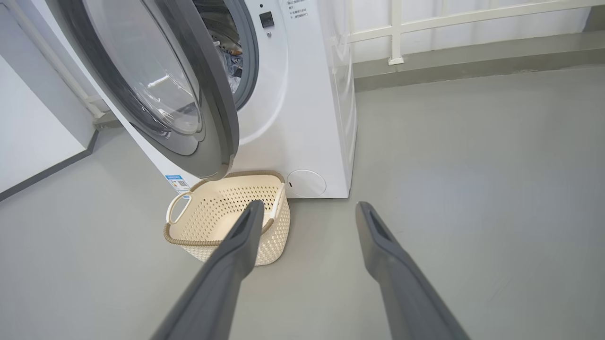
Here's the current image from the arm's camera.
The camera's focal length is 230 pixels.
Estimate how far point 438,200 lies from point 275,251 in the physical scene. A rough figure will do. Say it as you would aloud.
four hundred nineteen millimetres
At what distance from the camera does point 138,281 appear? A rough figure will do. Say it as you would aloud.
six hundred two millimetres
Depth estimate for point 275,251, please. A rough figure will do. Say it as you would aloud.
five hundred fifteen millimetres
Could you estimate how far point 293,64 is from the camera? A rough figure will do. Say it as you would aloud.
four hundred twenty-two millimetres
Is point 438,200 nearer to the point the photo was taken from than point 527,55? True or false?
true
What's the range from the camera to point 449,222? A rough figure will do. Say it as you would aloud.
five hundred twenty-four millimetres
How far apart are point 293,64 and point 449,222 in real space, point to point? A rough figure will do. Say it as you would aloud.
four hundred seventy-nine millimetres
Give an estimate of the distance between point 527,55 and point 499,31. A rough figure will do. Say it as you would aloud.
one hundred eighty-six millimetres
